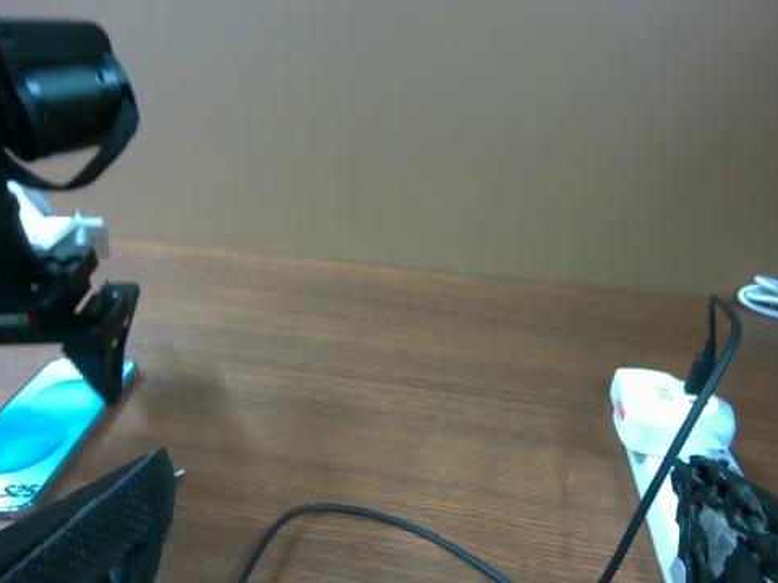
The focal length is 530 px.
Robot self-check: advance 0.1 metres in gripper direction; still short of the socket seen at <652, 425>? Answer yes or no. Yes.
can u tell if the socket seen at <652, 425> is left or right of gripper Right.
How far does the phone seen at <4, 451> sit from the gripper fingertips? 0.358 metres.
